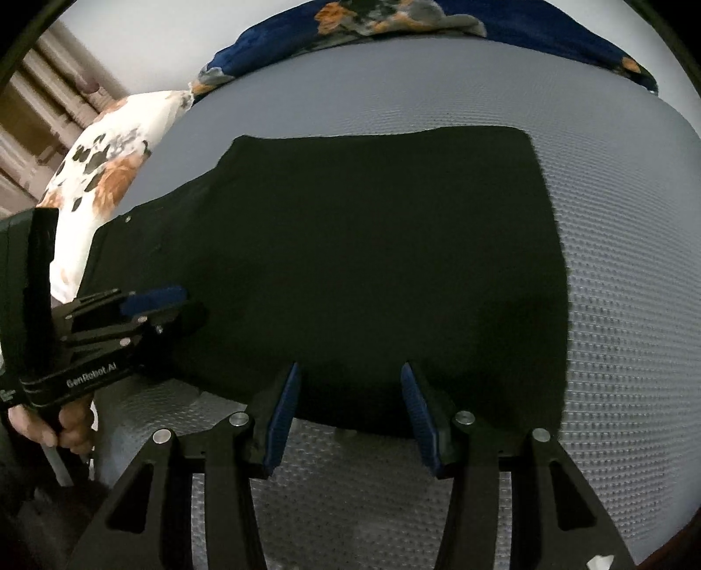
What depth would a depth sensor at the camera report for the spot at (217, 171)? Reply in plain English. About 9.1 inches from the camera.
How far is the spot at (492, 364) from me, looking through this camera? Reply in plain English. Estimated at 4.4 inches.
How far is the spot at (192, 207) from me, looking through this camera? Reply in plain English. Looks like 8.8 inches.
Is the spot at (147, 381) or the spot at (149, 220) the nearer one? Reply in plain English. the spot at (147, 381)
Estimate how far from the lens the spot at (338, 255) is. Reply in plain English. I'd say 6.1 inches.
Next, the distance between the spot at (355, 399) and the spot at (149, 220). Reply in plain English. About 12.6 inches, straight-line.
From this vantage point, how far off is the spot at (355, 399)? Reply in plain English. That's 4.9 inches.
